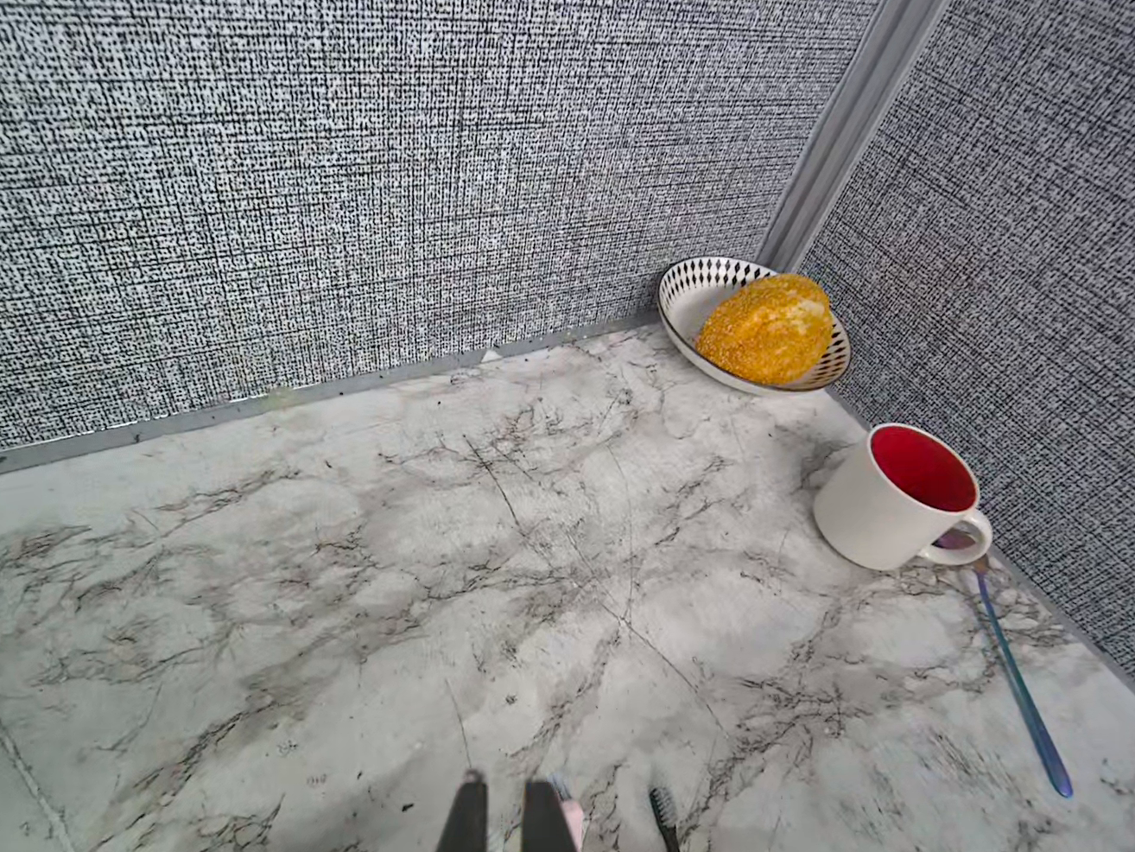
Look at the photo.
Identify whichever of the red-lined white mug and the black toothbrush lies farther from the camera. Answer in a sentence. The red-lined white mug lies farther out.
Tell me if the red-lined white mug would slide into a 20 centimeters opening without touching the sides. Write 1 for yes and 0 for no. 1
